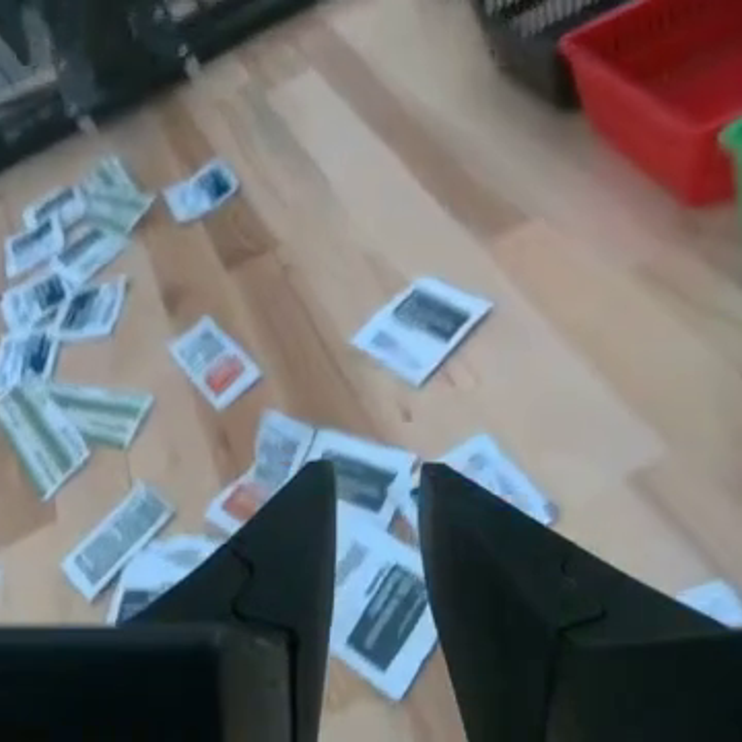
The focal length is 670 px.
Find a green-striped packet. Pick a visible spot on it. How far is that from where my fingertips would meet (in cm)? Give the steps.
Where the fingertips would meet: at (383, 491), depth ≈ 10.9 cm
Green-striped packet: at (40, 431), depth ≈ 38.5 cm
Ahead = object depth - fingertip depth = 38.5 - 10.9 = 27.6 cm
Right of the fingertips ≈ -17.1 cm
Down from the fingertips ≈ 1.3 cm
Total distance = √(ahead² + right² + down²) = √(27.6² + (-17.1)² + 1.3²) = 32.5 cm
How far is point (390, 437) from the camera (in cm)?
30.7
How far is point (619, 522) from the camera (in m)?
0.252
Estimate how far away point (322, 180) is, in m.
0.443
